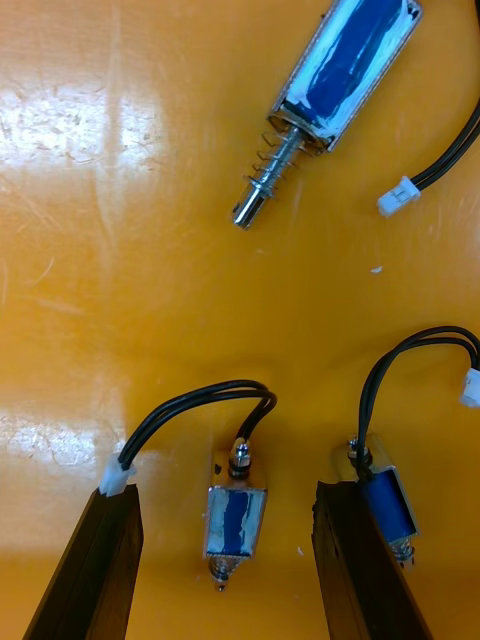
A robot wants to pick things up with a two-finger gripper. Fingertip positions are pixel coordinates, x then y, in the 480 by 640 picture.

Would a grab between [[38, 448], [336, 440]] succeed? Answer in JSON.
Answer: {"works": true}

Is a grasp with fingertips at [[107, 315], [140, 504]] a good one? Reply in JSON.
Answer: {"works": true}

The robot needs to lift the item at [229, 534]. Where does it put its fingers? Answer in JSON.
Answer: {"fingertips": [[167, 492], [294, 496]]}

